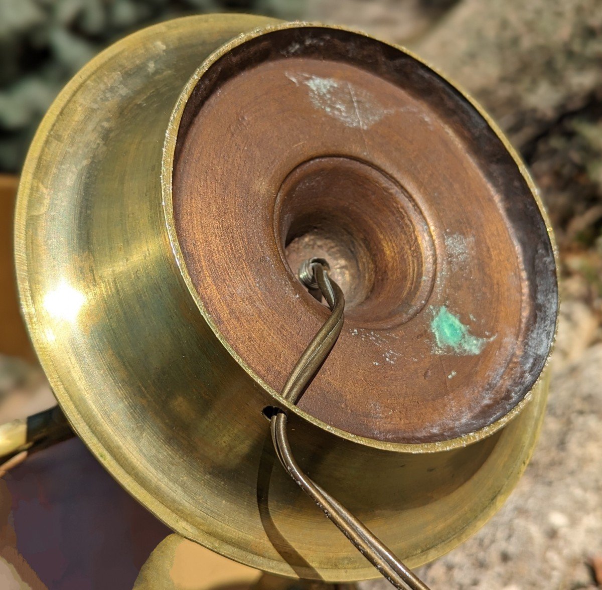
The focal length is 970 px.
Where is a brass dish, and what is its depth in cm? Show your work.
Pixel: (188, 364)
Opposite edges: (41, 124), (407, 563)
Size in pixels = sqrt((407 - 41)^2 + (563 - 124)^2) = 572 px
Real size ≈ 12.6 cm
Depth = focal length * real size / size in pixels = 970 * 12.6 / 572 = 21.4 cm
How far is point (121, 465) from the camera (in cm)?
20.6
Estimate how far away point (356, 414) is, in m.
0.21
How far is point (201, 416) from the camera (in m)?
0.21
